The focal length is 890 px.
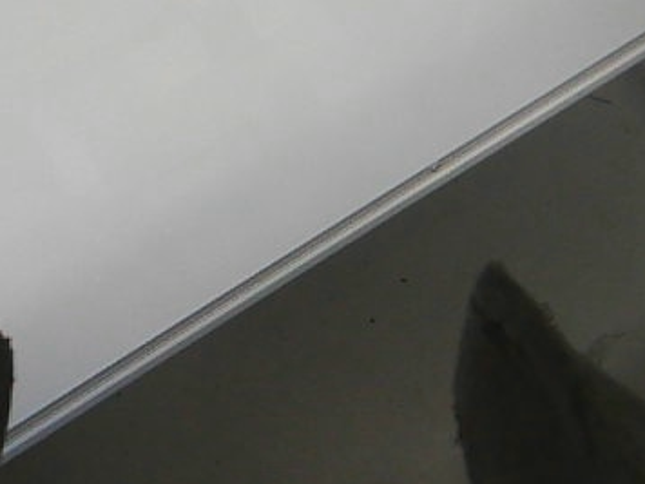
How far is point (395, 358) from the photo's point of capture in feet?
3.820

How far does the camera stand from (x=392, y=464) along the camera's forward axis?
1122 mm

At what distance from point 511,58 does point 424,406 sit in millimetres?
732

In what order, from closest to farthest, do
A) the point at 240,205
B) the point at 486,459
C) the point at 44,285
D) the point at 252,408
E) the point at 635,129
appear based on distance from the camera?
the point at 486,459 < the point at 44,285 < the point at 240,205 < the point at 252,408 < the point at 635,129

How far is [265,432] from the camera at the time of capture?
112.5 cm

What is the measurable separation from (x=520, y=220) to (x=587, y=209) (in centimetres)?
9.0

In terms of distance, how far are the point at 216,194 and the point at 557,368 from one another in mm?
340

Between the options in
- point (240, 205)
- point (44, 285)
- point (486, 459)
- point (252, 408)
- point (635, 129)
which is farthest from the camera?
point (635, 129)

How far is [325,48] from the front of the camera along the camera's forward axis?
410 mm

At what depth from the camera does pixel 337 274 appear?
1192 millimetres

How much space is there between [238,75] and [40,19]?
9.6 cm

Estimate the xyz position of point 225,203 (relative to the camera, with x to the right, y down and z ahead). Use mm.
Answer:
(-47, -18, 432)

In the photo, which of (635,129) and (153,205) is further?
(635,129)

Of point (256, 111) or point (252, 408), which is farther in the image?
point (252, 408)

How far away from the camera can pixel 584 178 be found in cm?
124.5

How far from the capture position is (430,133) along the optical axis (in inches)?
18.87

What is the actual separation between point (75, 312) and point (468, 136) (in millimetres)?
232

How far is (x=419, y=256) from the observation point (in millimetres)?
1204

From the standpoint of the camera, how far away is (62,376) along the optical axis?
0.439m

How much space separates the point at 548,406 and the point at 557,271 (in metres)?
1.145

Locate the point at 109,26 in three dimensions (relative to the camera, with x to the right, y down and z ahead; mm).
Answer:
(-86, -87, 347)

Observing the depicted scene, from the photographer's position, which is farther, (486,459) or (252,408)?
(252,408)

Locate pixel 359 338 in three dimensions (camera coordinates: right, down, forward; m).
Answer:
(0.046, 0.122, 1.168)
